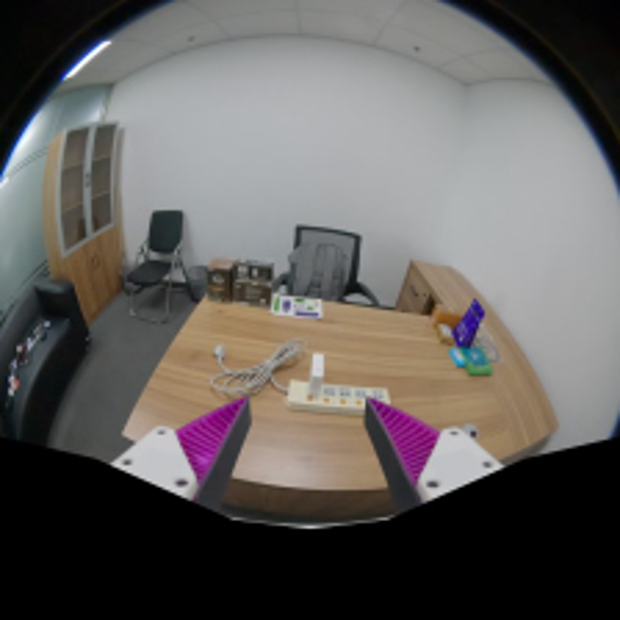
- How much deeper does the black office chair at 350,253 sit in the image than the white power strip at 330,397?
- 0.87 m
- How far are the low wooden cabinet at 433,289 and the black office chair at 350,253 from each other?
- 0.55 m
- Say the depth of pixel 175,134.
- 1.34 m
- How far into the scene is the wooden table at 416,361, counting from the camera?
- 0.77 m
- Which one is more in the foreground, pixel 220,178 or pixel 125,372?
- pixel 125,372
